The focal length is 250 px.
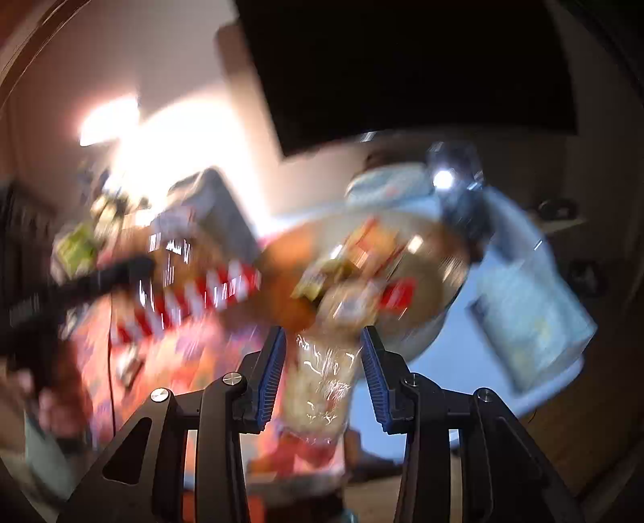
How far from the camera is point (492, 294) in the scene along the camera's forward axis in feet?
0.69

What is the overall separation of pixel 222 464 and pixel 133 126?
0.78 m

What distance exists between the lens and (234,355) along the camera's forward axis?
29.1 centimetres

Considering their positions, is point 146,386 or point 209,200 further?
point 146,386

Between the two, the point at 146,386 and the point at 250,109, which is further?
the point at 250,109

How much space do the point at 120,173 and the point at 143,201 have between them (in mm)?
119

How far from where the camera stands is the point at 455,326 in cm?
24.9

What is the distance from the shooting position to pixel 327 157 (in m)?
0.57

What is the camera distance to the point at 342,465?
155 mm

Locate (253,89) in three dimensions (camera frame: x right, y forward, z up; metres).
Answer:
(-0.158, 0.458, 0.424)

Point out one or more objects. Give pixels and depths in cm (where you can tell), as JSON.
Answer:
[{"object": "clear-wrapped snack", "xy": [322, 382]}, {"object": "round bowl", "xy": [435, 318], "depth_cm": 18.7}]

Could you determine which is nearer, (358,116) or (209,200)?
(209,200)

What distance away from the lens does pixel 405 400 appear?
0.222ft

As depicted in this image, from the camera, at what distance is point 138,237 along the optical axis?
114 millimetres

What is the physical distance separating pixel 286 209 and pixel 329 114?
0.29 meters

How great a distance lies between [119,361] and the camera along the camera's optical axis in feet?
1.00

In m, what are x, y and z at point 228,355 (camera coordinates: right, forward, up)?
(-0.119, 0.292, -0.113)

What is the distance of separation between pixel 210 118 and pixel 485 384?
2.371ft
